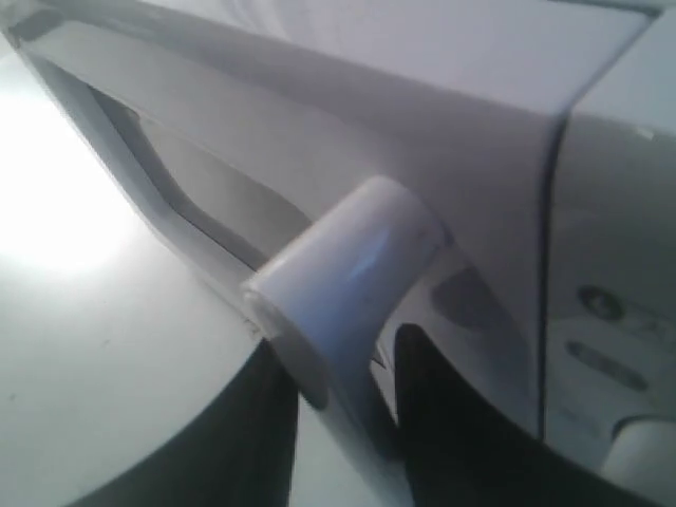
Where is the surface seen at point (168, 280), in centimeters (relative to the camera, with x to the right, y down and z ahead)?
(-13.1, 3.9, 40.6)

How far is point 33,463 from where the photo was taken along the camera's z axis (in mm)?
325

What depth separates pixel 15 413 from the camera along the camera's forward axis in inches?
14.01

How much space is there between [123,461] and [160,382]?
4.9cm

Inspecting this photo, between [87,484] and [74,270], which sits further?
[74,270]

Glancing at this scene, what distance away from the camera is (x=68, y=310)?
1.349 ft

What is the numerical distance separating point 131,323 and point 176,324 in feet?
0.13

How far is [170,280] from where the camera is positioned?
15.94 inches

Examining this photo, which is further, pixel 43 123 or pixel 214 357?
pixel 43 123

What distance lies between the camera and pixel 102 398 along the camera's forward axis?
1.133 feet

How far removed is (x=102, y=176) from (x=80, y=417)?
0.27 m

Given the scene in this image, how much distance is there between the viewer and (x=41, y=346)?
1.286 feet

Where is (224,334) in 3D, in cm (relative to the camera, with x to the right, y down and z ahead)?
(-7.7, 7.1, 35.6)

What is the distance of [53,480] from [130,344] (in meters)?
0.09

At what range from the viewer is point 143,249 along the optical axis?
438 mm

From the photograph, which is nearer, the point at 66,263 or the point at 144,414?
the point at 144,414

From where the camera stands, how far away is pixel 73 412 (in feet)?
1.13
